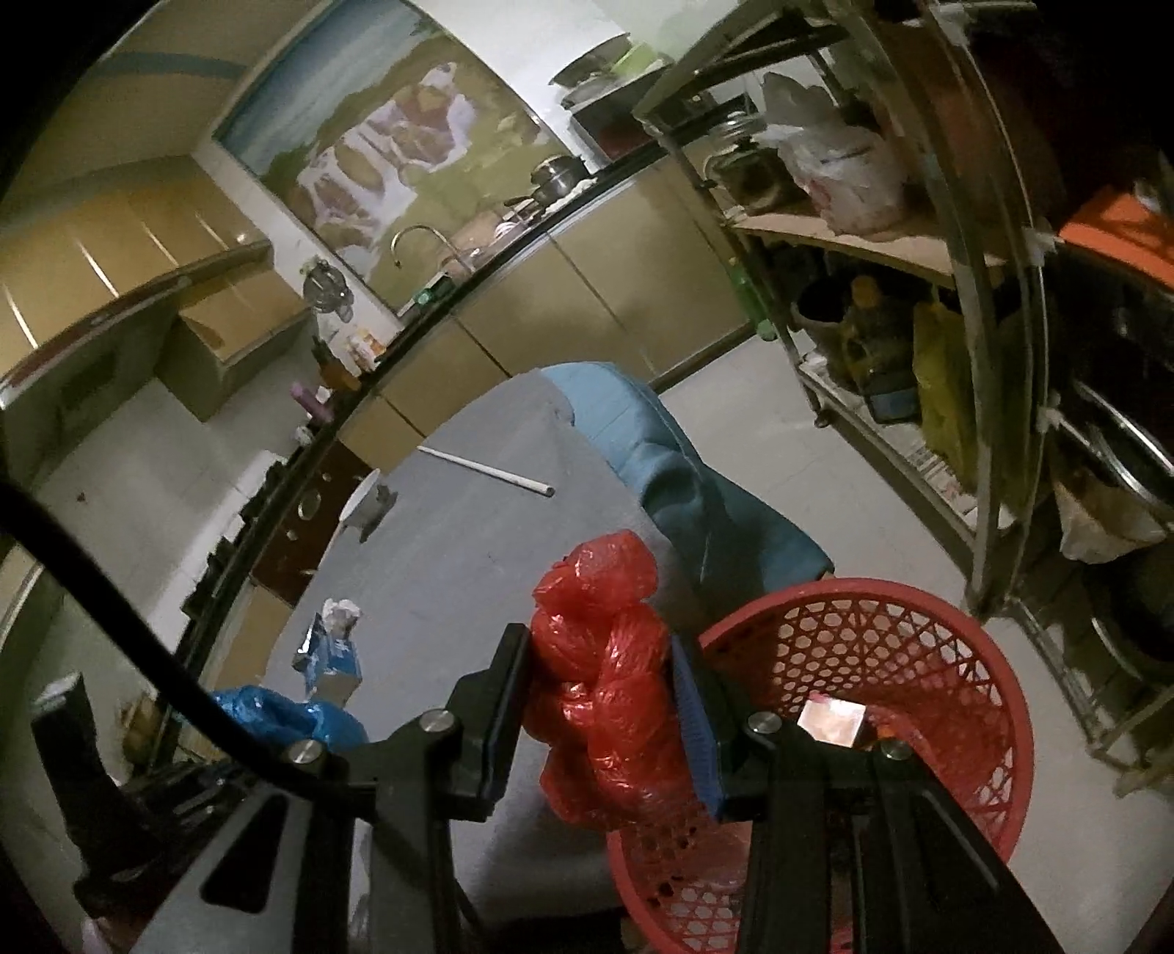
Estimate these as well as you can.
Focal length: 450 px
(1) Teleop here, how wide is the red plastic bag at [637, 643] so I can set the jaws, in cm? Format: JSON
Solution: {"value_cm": 1.5}
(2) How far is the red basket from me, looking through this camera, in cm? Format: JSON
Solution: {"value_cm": 23.6}
